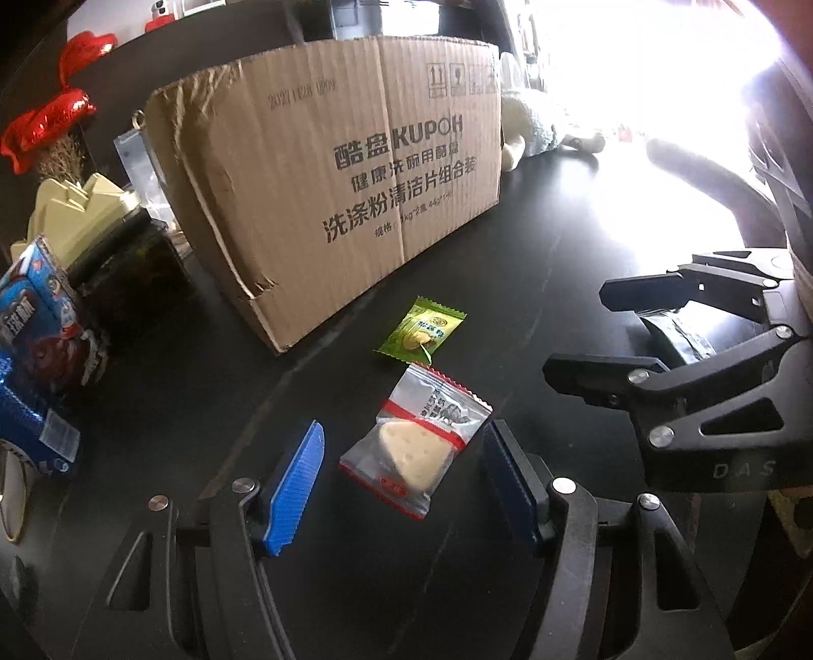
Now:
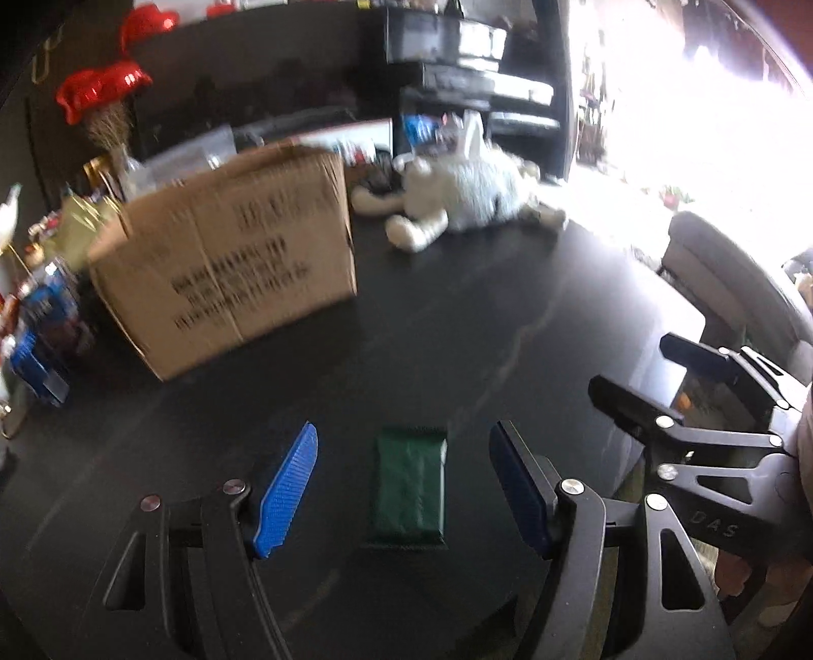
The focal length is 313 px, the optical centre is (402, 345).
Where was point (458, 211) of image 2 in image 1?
[530, 137]
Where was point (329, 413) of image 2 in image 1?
[580, 309]
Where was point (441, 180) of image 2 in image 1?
[510, 106]
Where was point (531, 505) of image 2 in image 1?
on the gripper
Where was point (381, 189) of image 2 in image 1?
hidden
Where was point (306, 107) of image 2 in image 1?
hidden
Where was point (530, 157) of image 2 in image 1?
hidden
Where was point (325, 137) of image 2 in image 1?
hidden
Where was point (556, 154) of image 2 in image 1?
hidden
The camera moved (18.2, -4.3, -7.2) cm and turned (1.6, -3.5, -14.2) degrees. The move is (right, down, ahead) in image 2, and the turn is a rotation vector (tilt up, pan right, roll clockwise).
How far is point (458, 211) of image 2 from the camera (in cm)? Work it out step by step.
Same point in image 1: (530, 137)
Lens distortion: too large to triangulate
Estimated depth ≈ 39.4 cm
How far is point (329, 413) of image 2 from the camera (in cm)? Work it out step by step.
Same point in image 1: (580, 309)
Lens distortion: too large to triangulate
Estimated depth ≈ 23.9 cm
